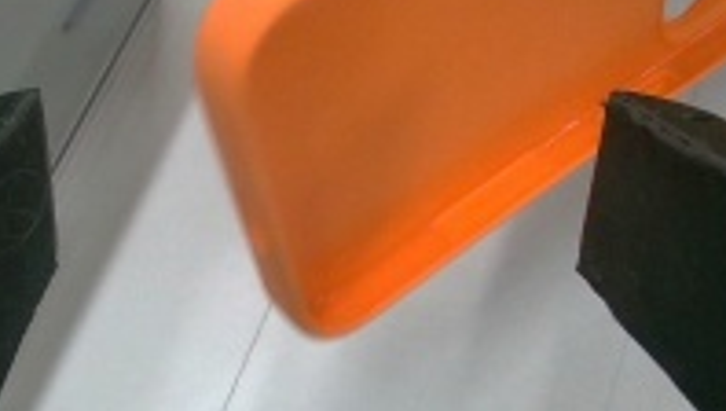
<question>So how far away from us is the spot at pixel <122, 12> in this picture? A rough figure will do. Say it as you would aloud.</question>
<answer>Twenty-four centimetres</answer>
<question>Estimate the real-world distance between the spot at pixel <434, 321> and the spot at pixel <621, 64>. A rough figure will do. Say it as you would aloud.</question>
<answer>Eight centimetres</answer>
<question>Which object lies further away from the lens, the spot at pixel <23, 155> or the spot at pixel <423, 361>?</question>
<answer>The spot at pixel <423, 361></answer>
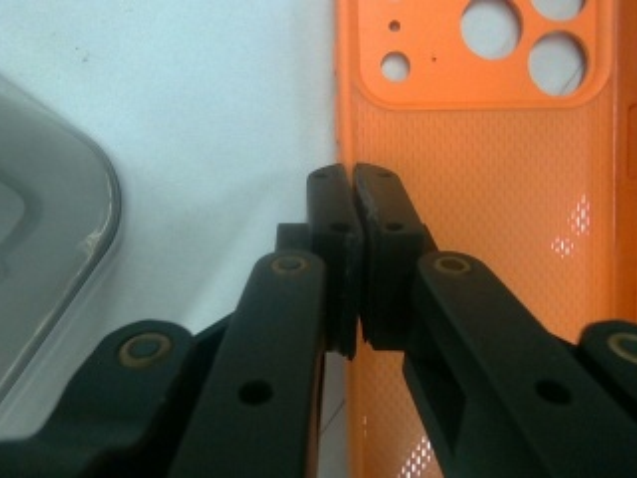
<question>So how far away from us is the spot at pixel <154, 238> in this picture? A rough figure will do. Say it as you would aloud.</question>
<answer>Eleven centimetres</answer>
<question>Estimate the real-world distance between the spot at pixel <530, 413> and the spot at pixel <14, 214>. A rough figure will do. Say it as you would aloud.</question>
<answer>Twelve centimetres</answer>
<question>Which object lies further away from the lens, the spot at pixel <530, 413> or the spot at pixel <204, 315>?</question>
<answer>The spot at pixel <204, 315></answer>
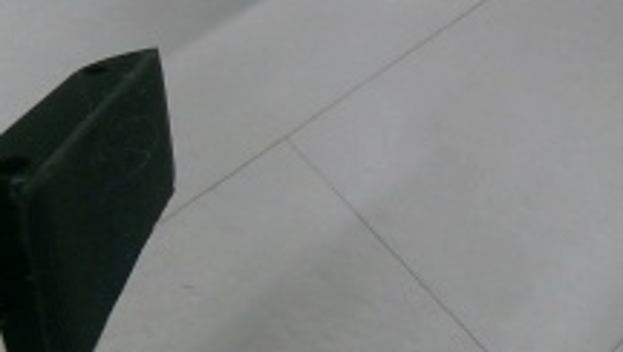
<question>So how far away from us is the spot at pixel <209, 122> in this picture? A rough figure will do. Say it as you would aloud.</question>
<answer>Seventeen centimetres</answer>
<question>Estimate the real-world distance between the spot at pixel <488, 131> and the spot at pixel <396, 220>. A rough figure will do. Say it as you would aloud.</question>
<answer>Four centimetres</answer>
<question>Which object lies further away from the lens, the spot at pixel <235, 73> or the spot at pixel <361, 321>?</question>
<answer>The spot at pixel <235, 73></answer>
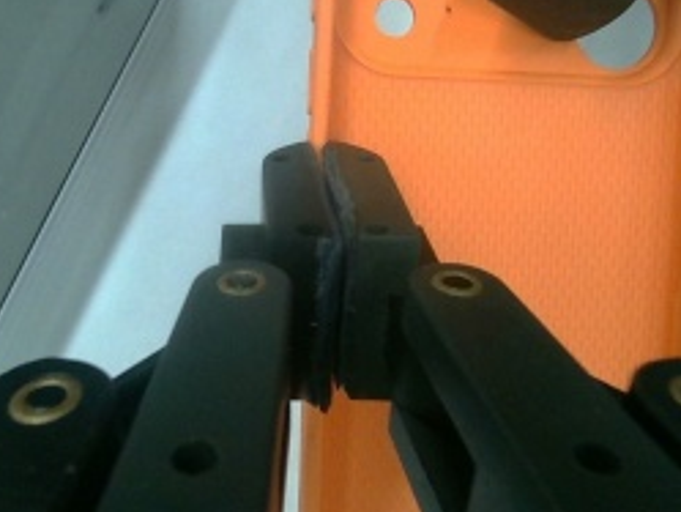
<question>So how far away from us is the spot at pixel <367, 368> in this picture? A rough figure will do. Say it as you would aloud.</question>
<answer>Eight centimetres</answer>
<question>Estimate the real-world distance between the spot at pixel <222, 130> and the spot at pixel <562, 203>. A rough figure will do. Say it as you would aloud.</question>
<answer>Twelve centimetres</answer>
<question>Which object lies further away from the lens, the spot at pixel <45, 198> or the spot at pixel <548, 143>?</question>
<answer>The spot at pixel <45, 198></answer>
